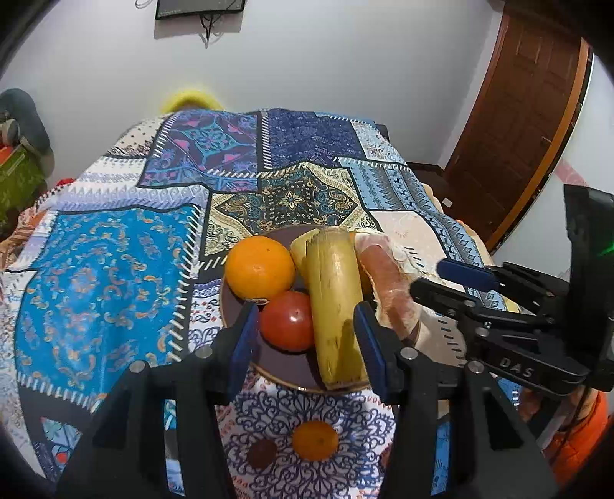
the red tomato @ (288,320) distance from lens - 16.2 centimeters.
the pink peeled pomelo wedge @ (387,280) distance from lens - 18.7 centimeters.
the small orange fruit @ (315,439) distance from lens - 12.4 centimeters.
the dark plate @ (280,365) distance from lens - 16.5 centimeters.
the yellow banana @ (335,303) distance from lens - 14.3 centimeters.
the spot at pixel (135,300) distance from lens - 18.2 centimeters.
